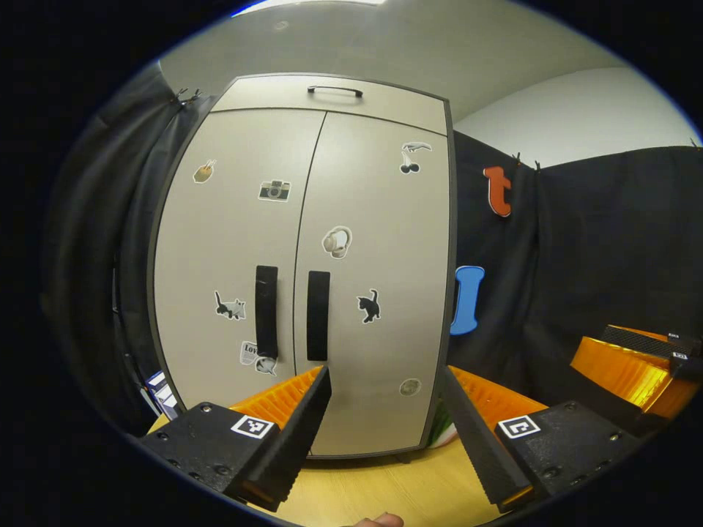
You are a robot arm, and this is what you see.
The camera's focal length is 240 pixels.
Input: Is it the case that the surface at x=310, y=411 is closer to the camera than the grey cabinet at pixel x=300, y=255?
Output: Yes.
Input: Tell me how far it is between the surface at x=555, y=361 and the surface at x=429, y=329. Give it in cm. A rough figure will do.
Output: 86 centimeters.
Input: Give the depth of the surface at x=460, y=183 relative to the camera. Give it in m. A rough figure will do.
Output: 0.82 meters.
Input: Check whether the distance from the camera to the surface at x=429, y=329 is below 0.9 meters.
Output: Yes.
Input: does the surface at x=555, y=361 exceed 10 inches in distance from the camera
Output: Yes.
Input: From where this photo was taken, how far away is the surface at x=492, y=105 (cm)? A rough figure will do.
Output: 137 centimeters.
